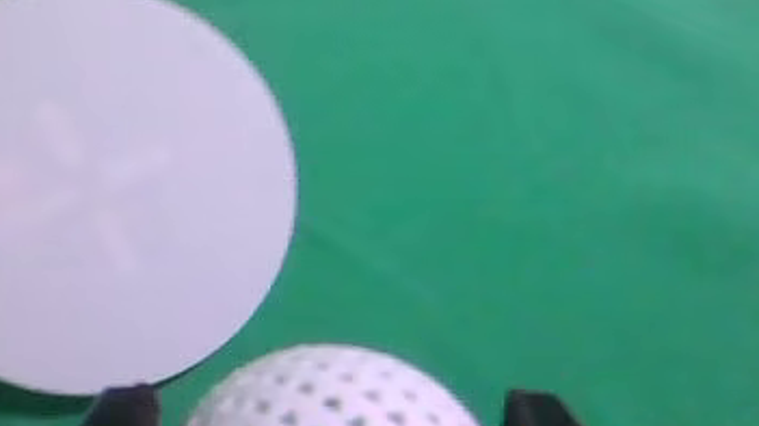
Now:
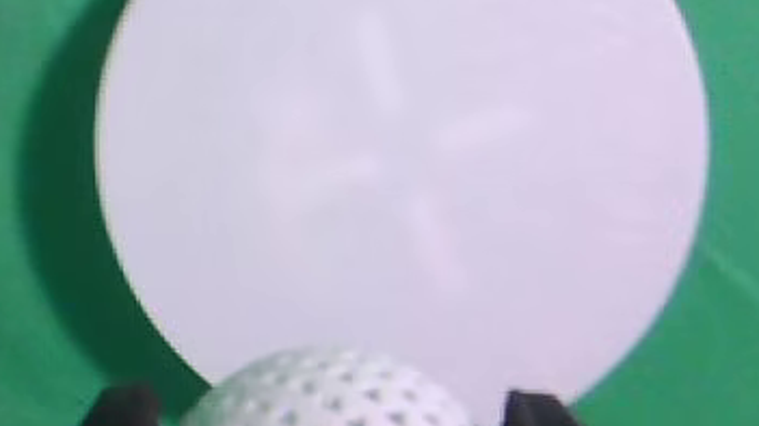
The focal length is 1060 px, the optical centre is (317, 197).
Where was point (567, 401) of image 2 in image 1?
[227, 342]
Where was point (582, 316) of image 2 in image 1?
[228, 283]
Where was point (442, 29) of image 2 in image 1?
[101, 106]
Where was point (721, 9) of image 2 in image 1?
[285, 67]
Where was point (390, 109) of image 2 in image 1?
[74, 163]
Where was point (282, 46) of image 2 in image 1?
out of view
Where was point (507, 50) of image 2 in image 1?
[146, 113]
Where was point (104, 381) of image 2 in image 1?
out of view
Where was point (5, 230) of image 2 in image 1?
out of view
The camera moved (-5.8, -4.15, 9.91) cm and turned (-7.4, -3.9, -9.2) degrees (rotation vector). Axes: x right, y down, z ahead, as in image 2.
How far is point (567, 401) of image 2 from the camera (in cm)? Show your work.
In image 1: (227, 342)
Lens distortion: small
With the camera's turn undone = (227, 342) rotated by (7.4, 3.9, 9.2) degrees = (289, 194)
Disparity in x = 289 − 567 = -278 px
Pixels from centre = 289 − 317 = -28 px
Depth = (focal length × move right − pixels from centre × move ahead) ÷ disparity = (1060 × (-5.8) − (-28) × 9.91) ÷ (-278) = (-6148 − (-277.48)) ÷ (-278) = -5870.52 ÷ (-278) = 21.1 cm
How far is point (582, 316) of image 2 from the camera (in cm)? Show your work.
In image 1: (228, 283)
Lens distortion: small
With the camera's turn undone = (228, 283) rotated by (7.4, 3.9, 9.2) degrees = (299, 137)
Disparity in x = 299 − 582 = -283 px
Pixels from centre = 299 − 317 = -18 px
Depth = (focal length × move right − pixels from centre × move ahead) ÷ disparity = (1060 × (-5.8) − (-18) × 9.91) ÷ (-283) = (-6148 − (-178.38)) ÷ (-283) = -5969.62 ÷ (-283) = 21.1 cm
